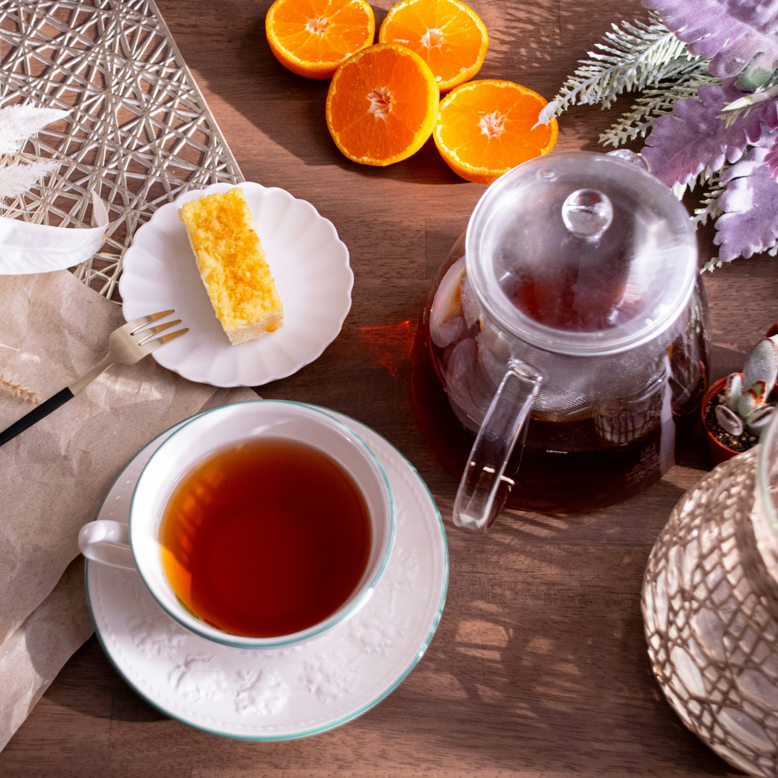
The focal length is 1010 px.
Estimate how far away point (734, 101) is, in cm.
42.5
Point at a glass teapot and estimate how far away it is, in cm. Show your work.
Location: (564, 337)
Edge pixels: (484, 526), (613, 155)
Apparent size = √((613 - 484)² + (526 - 155)²) = 393 px
Real size ≈ 14.2 cm
Distance from the camera = focal length × real size / apparent size = 1010 × 14.2 / 393 = 36.5 cm
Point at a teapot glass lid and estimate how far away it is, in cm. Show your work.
Location: (581, 254)
Edge pixels: (466, 238), (695, 271)
Apparent size = √((695 - 466)² + (271 - 238)²) = 231 px
Real size ≈ 8.0 cm
Distance from the camera = focal length × real size / apparent size = 1010 × 8.0 / 231 = 35.0 cm
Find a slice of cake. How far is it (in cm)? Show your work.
Location: (233, 265)
Edge pixels: (207, 195), (259, 336)
Apparent size = √((259 - 207)² + (336 - 195)²) = 150 px
Real size ≈ 6.8 cm
Distance from the camera = focal length × real size / apparent size = 1010 × 6.8 / 150 = 45.8 cm
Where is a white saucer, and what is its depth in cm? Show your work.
Location: (292, 669)
Edge pixels: (117, 666), (443, 593)
Apparent size = √((443 - 117)² + (666 - 593)²) = 334 px
Real size ≈ 13.3 cm
Distance from the camera = focal length × real size / apparent size = 1010 × 13.3 / 334 = 40.2 cm
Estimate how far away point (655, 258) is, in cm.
34.7
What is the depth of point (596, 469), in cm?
40.4
